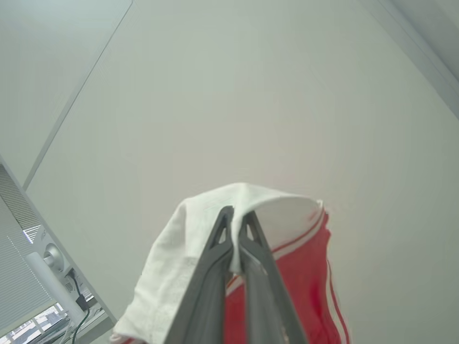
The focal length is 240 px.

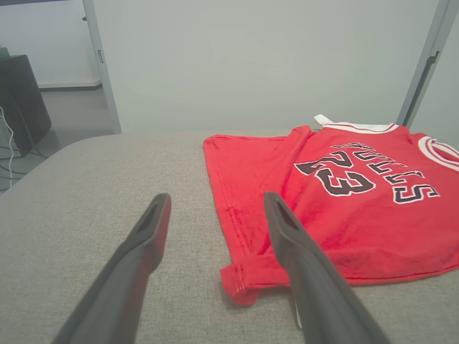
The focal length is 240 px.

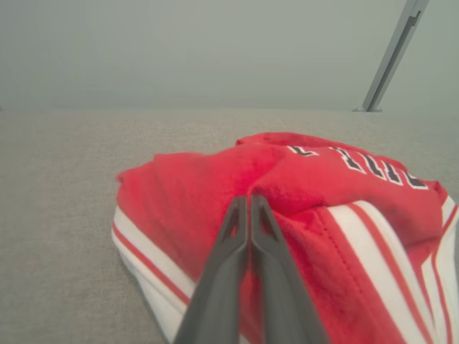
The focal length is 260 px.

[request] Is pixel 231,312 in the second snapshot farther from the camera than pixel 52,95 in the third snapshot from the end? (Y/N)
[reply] N.
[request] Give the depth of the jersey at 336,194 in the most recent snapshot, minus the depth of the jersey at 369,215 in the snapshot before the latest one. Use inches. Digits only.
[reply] -5.4
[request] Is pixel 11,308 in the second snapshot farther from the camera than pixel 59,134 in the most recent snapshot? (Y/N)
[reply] N.
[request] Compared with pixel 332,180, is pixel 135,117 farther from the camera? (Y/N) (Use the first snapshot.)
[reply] Y.
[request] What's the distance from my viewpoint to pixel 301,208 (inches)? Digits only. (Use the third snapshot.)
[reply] 4.5
